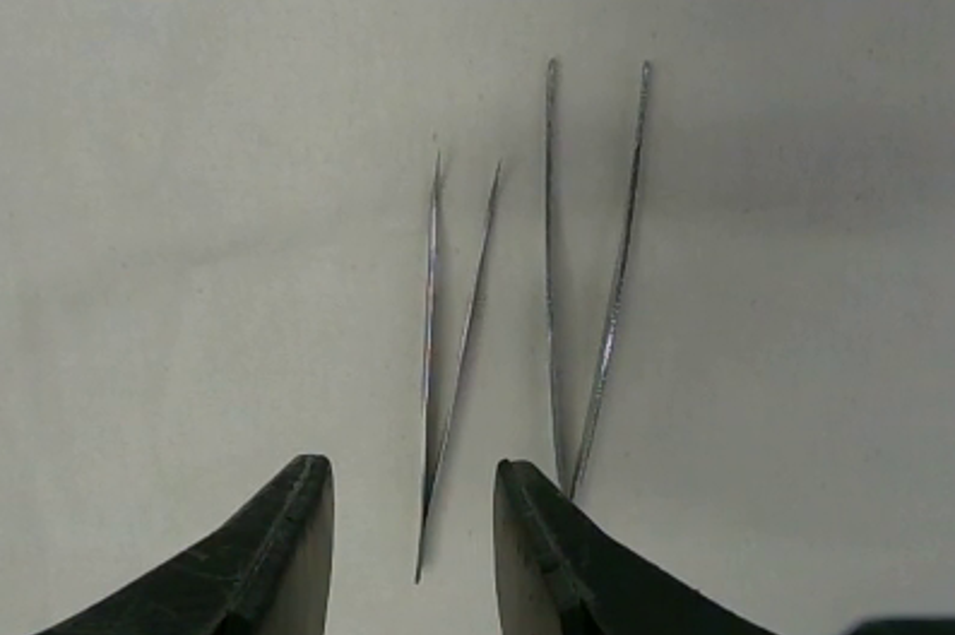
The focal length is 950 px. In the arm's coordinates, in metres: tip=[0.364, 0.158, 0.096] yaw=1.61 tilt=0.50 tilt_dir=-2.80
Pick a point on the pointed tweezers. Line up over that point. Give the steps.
Pointed tweezers: pixel (431, 277)
Going straight down, the gripper lands at: (457, 282)
Offset right in the picture ≈ -0.006 m
Offset up in the picture ≈ 0.001 m
Picture right, in the arm's axes = (cos(yaw), sin(yaw)) = (cos(1.61), sin(1.61)) = (-0.039, 0.999)
Picture up, in the arm's axes = (-sin(yaw), cos(yaw)) = (-0.999, -0.039)
Move = offset right × picture right + offset up × picture up = -0.006 × (-0.039, 0.999) + 0.001 × (-0.999, -0.039) = (-0.001, -0.006) m
Goal = tip + move = (0.364, 0.158) + (-0.001, -0.006) = (0.363, 0.152) m
Length of the move = √((-0.001)² + (-0.006)²) = 0.006 m
Lined up to begin with (within 0.02 m)? 0.006 < 0.02, so yes
